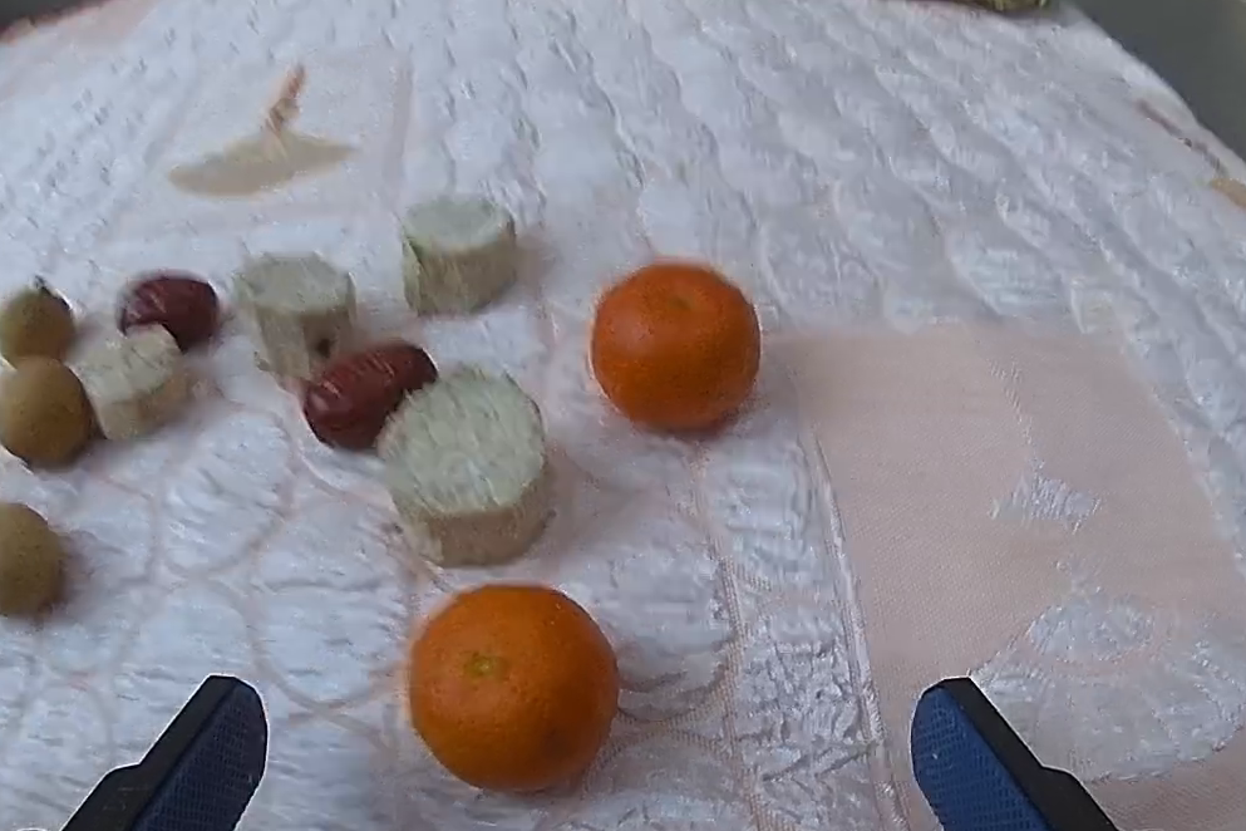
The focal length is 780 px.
[request] How wide is the small orange located at column 510, row 665, for grasping purposes?
[reply] 3.1 centimetres
[request] From where this photo was taken, how far away is the small orange located at column 510, row 665?
[reply] 10.4 centimetres
